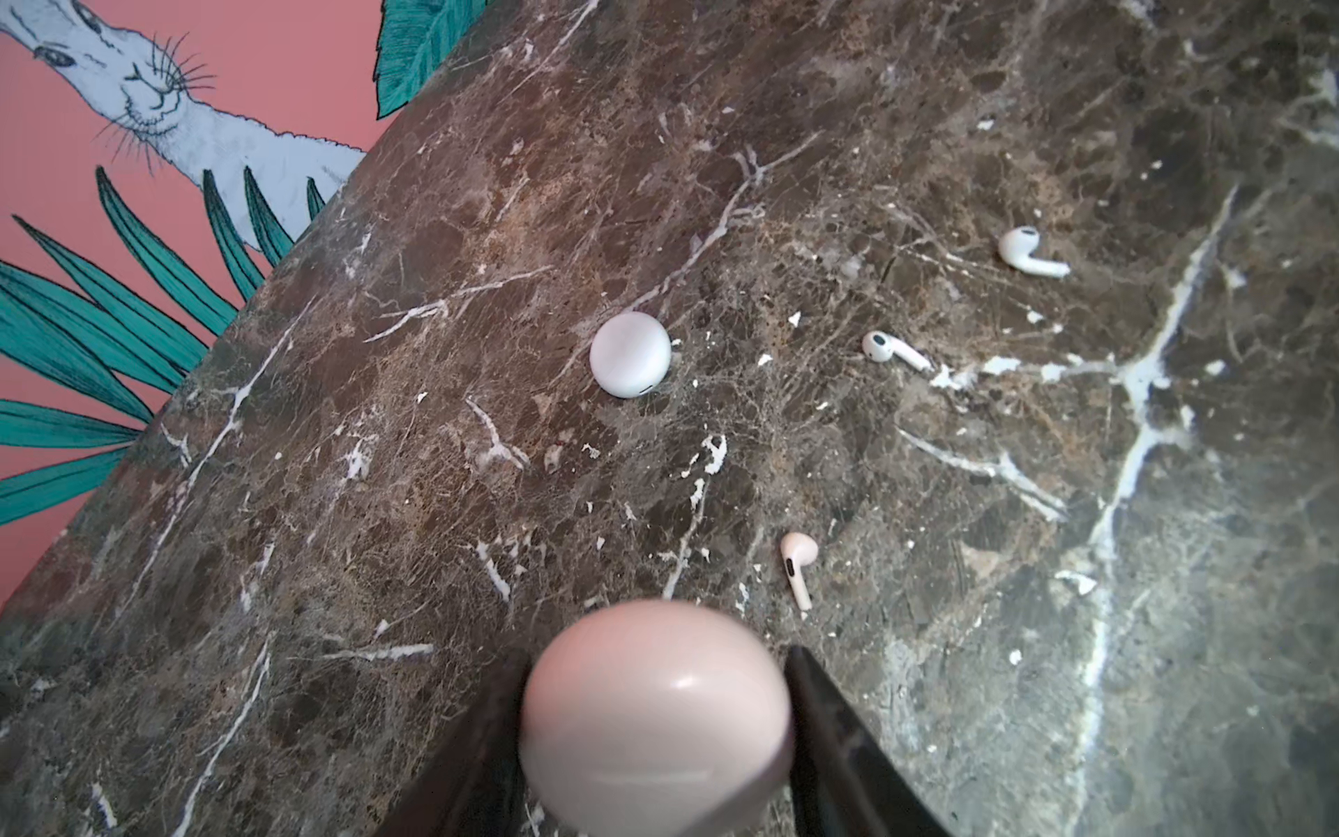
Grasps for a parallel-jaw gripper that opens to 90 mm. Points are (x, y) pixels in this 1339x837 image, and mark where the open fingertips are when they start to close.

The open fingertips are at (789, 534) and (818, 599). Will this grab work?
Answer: No

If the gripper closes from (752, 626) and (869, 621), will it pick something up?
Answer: No

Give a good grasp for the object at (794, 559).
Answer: [[766, 575], [844, 568]]

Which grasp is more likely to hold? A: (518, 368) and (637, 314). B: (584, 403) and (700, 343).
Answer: B

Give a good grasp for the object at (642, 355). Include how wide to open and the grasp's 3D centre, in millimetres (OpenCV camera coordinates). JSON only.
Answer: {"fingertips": [[593, 402], [679, 321]], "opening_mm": 70, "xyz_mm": [-12, -24, 286]}

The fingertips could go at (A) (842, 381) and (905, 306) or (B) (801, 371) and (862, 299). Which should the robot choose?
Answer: A

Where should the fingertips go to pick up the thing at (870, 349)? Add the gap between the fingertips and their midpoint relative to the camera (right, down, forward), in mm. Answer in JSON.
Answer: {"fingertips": [[883, 389], [895, 317]], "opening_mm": 38, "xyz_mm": [120, -25, 241]}

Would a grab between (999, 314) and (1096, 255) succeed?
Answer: No

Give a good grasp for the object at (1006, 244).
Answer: [[955, 225], [1119, 296]]

